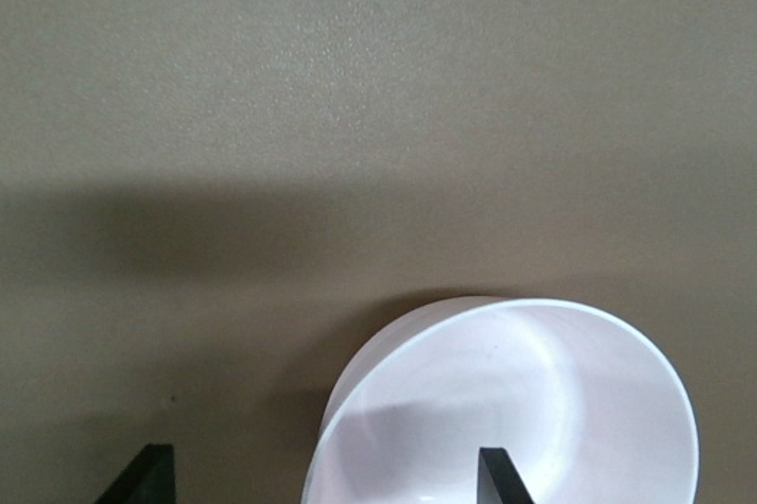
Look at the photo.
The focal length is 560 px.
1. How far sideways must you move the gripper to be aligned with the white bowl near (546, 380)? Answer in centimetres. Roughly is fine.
Right: 8 centimetres.
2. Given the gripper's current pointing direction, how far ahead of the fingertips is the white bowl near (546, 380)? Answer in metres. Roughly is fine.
0.04 metres.
